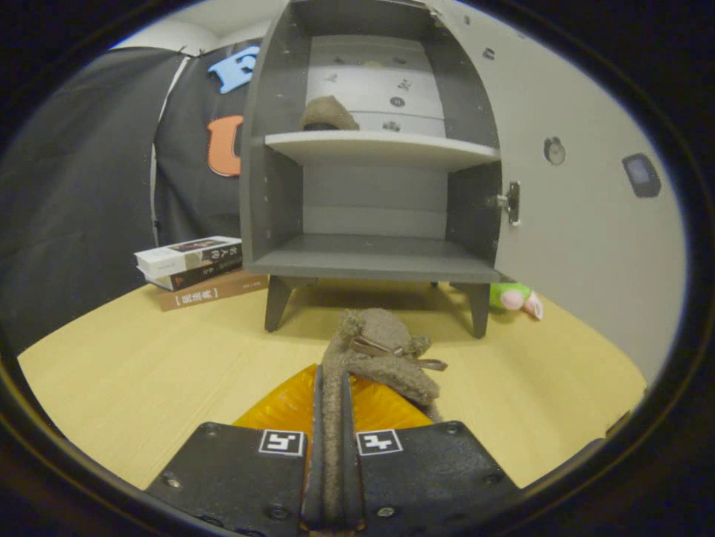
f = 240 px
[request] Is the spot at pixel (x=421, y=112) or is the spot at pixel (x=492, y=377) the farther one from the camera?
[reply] The spot at pixel (x=421, y=112).
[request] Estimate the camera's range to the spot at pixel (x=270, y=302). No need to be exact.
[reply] Around 348 millimetres.
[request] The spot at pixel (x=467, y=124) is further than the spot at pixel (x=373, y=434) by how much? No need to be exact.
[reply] Around 281 millimetres.
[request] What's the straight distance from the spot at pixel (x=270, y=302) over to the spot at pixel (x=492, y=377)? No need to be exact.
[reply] Around 352 millimetres.
